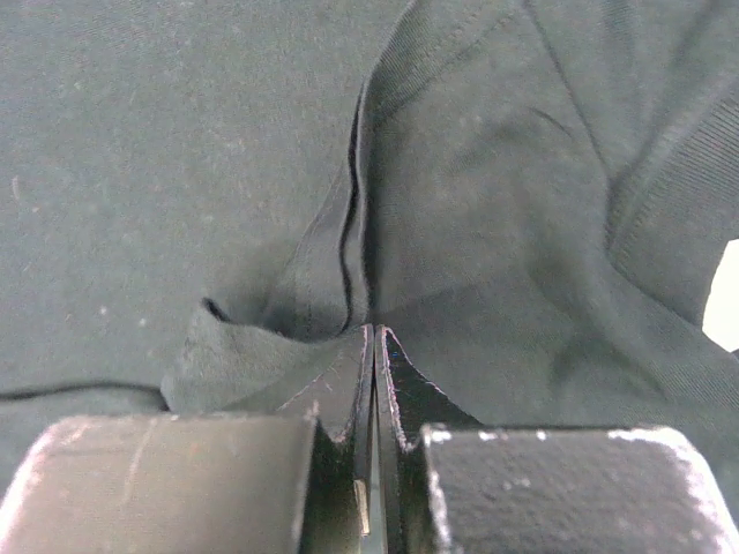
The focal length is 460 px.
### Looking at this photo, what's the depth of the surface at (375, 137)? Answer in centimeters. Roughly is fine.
Around 15 centimeters

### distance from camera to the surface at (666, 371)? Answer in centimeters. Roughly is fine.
Around 15 centimeters

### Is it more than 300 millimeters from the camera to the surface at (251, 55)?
No

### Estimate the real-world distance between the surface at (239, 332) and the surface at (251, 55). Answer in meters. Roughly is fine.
Around 0.10 meters

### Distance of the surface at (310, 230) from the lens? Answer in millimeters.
Around 161 millimeters

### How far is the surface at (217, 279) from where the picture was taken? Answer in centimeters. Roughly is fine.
Around 18 centimeters

